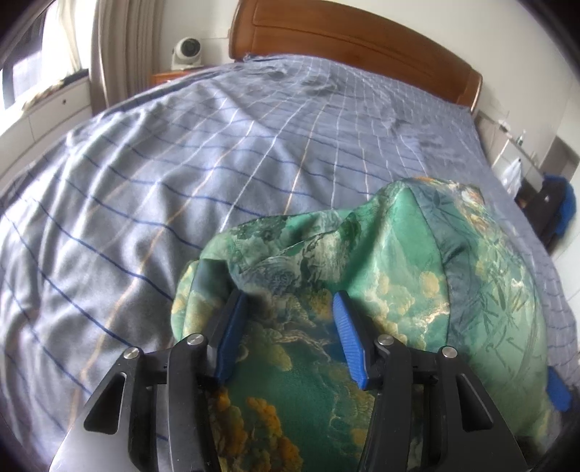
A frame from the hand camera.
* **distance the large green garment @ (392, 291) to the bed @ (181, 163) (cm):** 27
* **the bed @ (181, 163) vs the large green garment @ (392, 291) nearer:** large green garment
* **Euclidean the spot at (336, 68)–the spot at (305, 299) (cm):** 140
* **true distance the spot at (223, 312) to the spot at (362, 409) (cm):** 7
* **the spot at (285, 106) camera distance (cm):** 50
